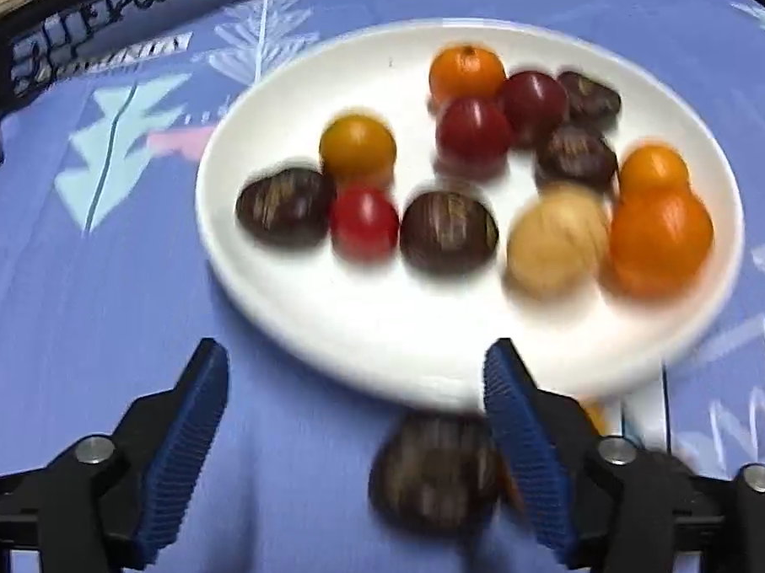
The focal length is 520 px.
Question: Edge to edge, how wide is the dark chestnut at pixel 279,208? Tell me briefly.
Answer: I'd say 0.039 m.

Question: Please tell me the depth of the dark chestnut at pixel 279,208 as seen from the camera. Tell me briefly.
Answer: It's roughly 0.214 m from the lens.

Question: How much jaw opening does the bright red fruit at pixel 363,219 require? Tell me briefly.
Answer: 0.028 m wide.

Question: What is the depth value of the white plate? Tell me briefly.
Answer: The white plate sits about 0.191 m away.

